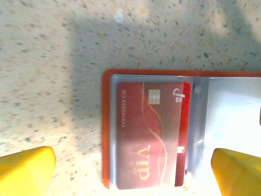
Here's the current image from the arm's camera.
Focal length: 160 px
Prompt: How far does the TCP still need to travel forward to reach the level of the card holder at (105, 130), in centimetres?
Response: 3.4

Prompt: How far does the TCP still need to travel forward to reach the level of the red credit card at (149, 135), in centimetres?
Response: 2.7

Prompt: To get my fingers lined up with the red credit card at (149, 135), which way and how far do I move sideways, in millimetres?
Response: right: 12

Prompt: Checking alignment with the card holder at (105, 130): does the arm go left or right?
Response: left

